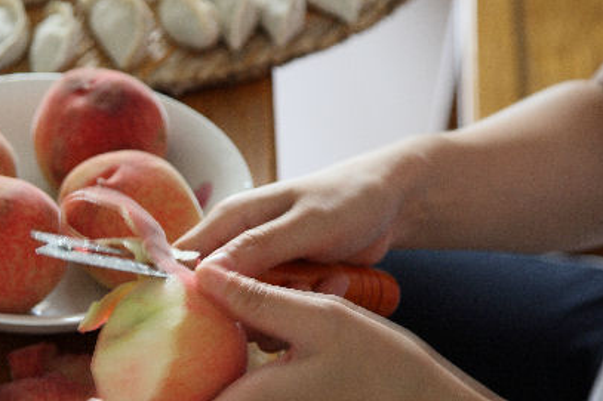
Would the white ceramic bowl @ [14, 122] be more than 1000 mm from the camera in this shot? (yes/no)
No.
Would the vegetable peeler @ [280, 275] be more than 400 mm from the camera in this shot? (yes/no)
Yes.
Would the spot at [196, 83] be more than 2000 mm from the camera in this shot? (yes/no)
No.
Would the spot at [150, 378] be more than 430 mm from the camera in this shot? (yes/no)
Yes.
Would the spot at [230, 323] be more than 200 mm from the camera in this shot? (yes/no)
Yes.
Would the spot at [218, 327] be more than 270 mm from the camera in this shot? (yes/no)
Yes.
